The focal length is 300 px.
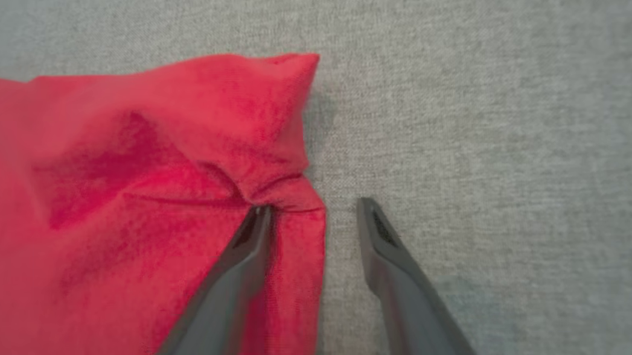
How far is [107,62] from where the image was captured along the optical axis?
13.0 cm

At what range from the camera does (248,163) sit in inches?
3.39

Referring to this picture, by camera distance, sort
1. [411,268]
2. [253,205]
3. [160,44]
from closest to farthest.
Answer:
[411,268]
[253,205]
[160,44]

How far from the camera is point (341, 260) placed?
0.304 ft

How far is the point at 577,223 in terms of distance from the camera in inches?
3.22

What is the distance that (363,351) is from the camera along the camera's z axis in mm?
86

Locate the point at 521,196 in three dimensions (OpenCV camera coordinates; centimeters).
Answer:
(5.8, 0.5, 8.6)

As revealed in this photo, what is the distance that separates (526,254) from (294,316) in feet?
0.224

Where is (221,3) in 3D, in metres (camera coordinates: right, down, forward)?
(-0.040, -0.074, 0.124)

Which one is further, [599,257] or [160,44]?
[160,44]

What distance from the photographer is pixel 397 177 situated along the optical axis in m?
0.093

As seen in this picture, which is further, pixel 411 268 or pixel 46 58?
pixel 46 58

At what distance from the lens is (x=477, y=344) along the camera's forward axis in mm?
81

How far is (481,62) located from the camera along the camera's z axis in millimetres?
96

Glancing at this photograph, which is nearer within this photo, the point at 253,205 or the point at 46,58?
the point at 253,205

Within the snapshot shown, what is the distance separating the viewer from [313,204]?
0.096m

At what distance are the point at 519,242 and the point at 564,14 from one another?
2.94 inches

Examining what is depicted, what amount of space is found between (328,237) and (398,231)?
0.071 ft

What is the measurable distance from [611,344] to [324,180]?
0.288 ft

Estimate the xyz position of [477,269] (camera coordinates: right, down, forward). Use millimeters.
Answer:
(45, 26, 84)

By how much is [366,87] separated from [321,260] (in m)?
0.059

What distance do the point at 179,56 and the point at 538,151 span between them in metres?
0.132

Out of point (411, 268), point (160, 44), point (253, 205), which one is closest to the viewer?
point (411, 268)
